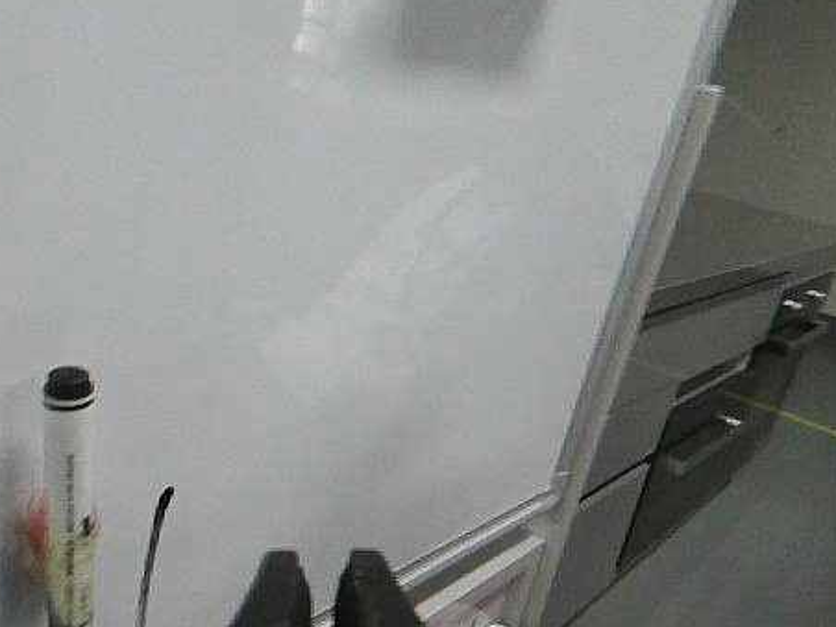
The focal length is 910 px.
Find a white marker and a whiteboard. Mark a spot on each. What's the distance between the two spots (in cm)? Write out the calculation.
White marker: pixel (69, 394), depth: about 27.6 cm
Whiteboard: pixel (319, 195), depth: about 36.2 cm
Offset in the image plane: about 10.6 cm
Depth offset = 36.2 - 27.6 = 8.6 cm
Total distance = sqrt(offset in the image plane^2 + depth offset^2) = sqrt(10.6^2 + 8.6^2) = 13.6 cm
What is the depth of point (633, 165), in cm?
58.6
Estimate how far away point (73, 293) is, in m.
0.288
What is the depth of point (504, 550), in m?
0.713
